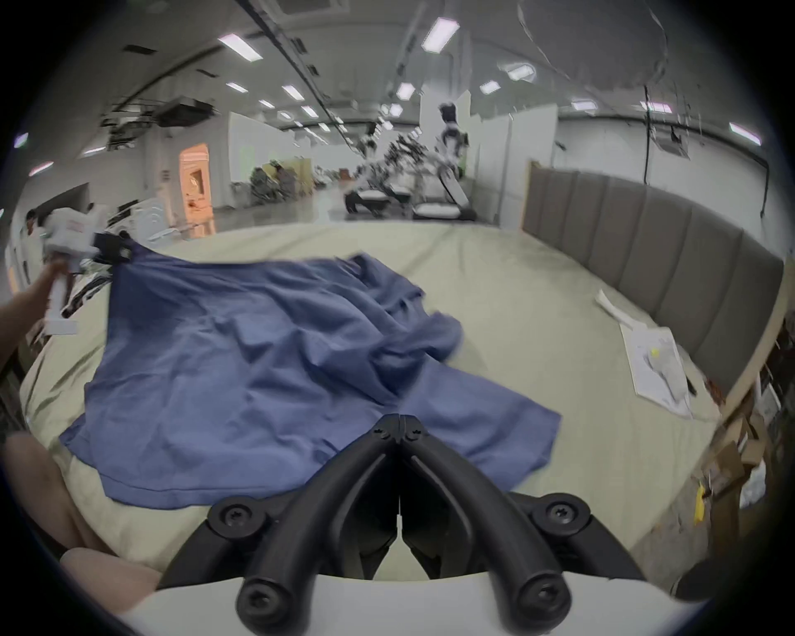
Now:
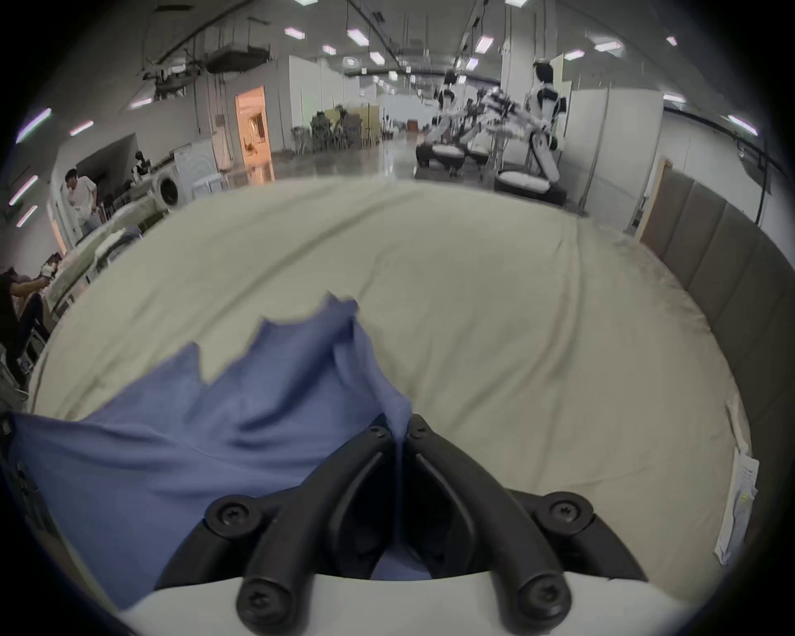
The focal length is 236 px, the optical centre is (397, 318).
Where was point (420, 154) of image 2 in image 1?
[348, 200]
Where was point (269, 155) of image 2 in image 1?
[210, 211]
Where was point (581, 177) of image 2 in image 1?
[493, 197]
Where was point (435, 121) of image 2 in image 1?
[360, 169]
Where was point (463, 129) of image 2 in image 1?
[387, 173]
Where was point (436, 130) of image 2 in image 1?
[362, 177]
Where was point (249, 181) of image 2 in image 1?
[193, 236]
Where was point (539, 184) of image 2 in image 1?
[449, 210]
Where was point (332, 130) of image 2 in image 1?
[269, 184]
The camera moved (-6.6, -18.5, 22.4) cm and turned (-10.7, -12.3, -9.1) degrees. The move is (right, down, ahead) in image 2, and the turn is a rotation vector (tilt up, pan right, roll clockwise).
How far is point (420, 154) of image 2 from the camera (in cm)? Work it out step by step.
In image 1: (348, 200)
Lens distortion: too large to triangulate
Estimated depth ~ 297.4 cm
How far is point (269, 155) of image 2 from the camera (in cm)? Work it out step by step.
In image 1: (210, 211)
Lens distortion: too large to triangulate
Estimated depth ~ 550.8 cm
